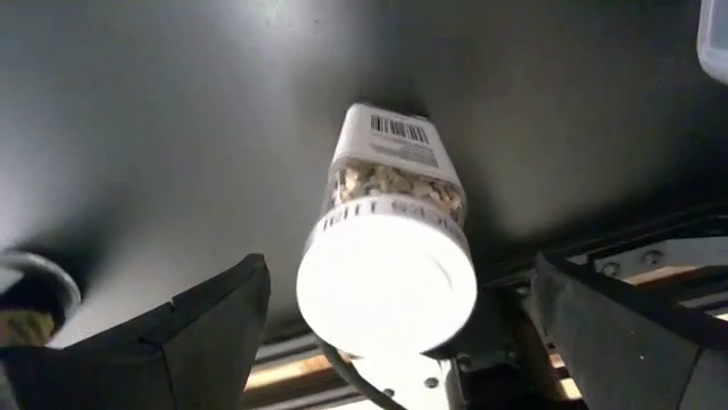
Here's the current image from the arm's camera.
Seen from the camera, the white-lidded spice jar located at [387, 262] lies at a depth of eight centimetres.
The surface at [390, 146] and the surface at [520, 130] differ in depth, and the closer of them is the surface at [390, 146].
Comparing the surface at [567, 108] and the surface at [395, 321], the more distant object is the surface at [567, 108].
